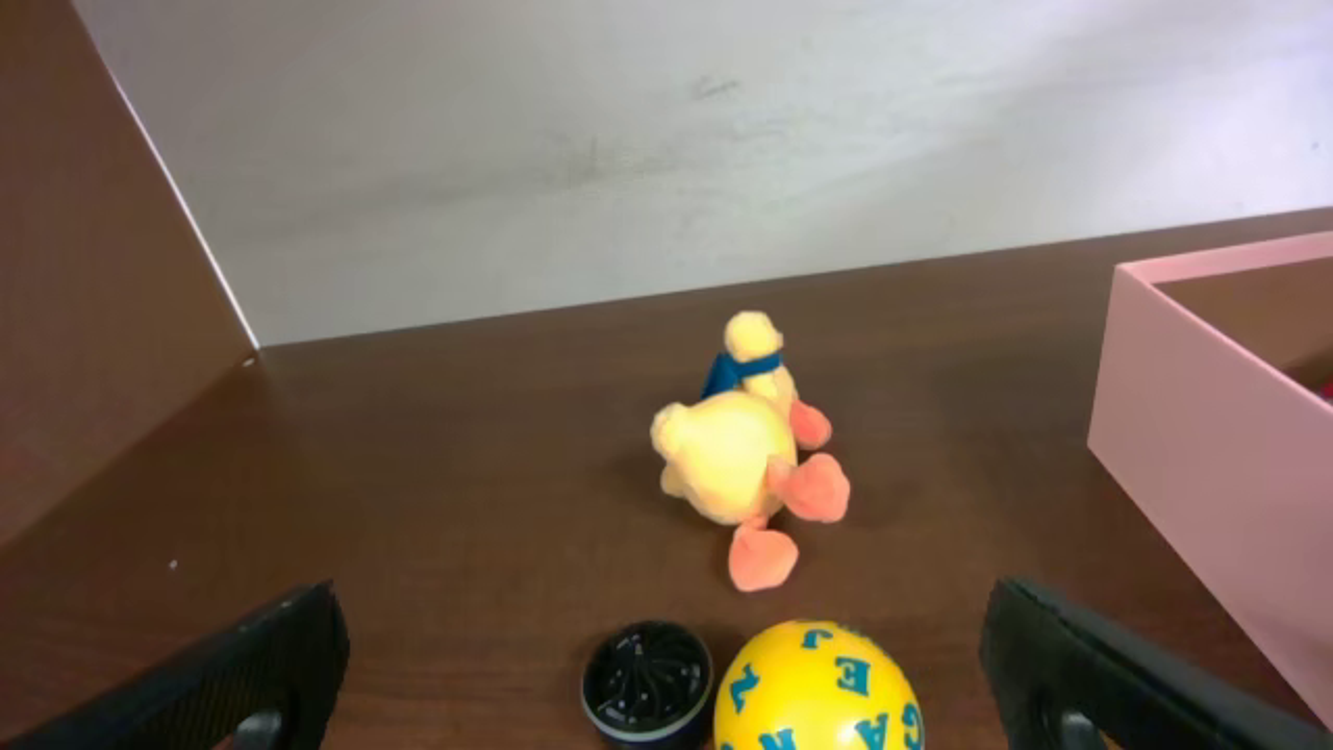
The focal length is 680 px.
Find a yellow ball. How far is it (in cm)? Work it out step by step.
Position in the image: (817, 694)
Edge pixels: (721, 685), (909, 685)
Size in pixels = 909 - 721 = 188 px
True size ≈ 6.0 cm
Distance from the camera = focal length × true size / size in pixels = 680 × 6.0 / 188 = 21.7 cm
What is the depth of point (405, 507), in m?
0.423
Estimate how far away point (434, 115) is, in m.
0.586
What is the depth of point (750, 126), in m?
0.562
